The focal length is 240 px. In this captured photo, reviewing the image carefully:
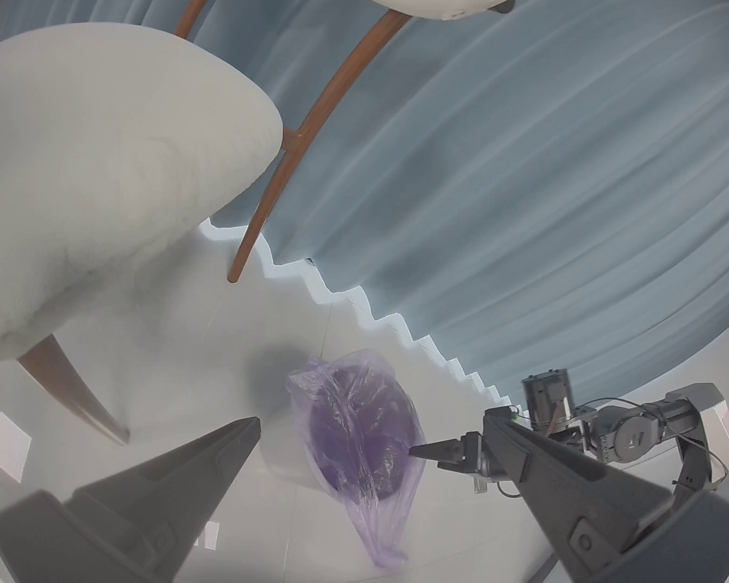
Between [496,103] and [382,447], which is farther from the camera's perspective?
[496,103]

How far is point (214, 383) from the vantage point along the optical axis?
42.3 cm

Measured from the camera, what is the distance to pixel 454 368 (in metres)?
1.101

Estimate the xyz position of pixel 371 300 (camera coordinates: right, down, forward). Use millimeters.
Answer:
(26, 30, 833)

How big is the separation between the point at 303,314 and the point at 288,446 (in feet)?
1.182

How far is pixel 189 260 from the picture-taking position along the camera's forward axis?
20.75 inches

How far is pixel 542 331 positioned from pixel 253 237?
1.072 meters

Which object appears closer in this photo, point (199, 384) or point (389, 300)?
point (199, 384)

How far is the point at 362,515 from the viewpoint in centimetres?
23.1

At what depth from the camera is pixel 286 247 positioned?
0.636 m

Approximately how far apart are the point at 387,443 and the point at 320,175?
0.554 metres

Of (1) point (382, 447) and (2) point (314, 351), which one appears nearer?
(1) point (382, 447)

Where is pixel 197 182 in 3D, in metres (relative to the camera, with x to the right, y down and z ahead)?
(-0.093, -0.062, 0.112)

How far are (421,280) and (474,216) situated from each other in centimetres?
23.6

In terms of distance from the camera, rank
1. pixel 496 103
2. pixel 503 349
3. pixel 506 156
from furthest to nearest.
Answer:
1. pixel 503 349
2. pixel 506 156
3. pixel 496 103

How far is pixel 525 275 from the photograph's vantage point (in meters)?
0.641

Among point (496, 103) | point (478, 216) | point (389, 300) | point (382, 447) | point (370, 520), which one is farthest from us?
point (389, 300)

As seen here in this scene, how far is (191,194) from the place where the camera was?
11.0 centimetres

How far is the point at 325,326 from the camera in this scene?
0.718 m

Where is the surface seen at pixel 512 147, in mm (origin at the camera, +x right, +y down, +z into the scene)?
(341, -341, 457)

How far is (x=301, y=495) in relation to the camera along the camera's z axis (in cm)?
39.5

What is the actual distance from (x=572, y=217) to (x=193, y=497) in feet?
2.808

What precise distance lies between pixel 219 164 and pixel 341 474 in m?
0.344
